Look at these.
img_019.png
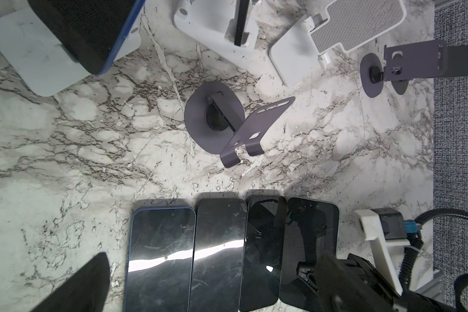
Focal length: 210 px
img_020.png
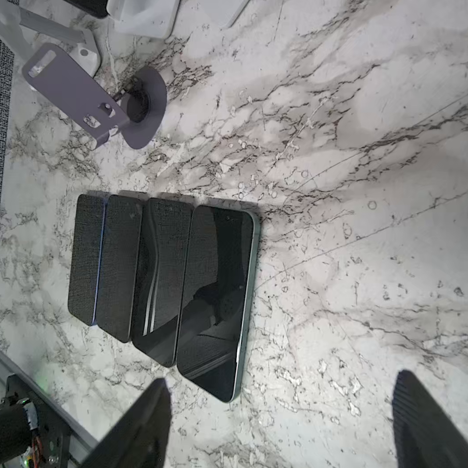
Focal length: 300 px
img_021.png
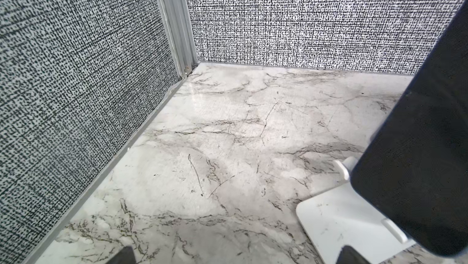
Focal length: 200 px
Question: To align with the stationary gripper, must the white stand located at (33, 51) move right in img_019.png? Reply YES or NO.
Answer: YES

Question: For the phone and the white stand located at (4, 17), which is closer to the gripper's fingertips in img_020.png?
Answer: The phone

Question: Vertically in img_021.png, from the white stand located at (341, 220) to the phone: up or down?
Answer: Up

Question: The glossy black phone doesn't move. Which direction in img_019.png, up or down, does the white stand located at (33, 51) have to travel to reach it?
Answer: Down

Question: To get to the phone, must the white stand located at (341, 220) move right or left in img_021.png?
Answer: Right

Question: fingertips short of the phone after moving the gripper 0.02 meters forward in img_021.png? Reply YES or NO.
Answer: YES

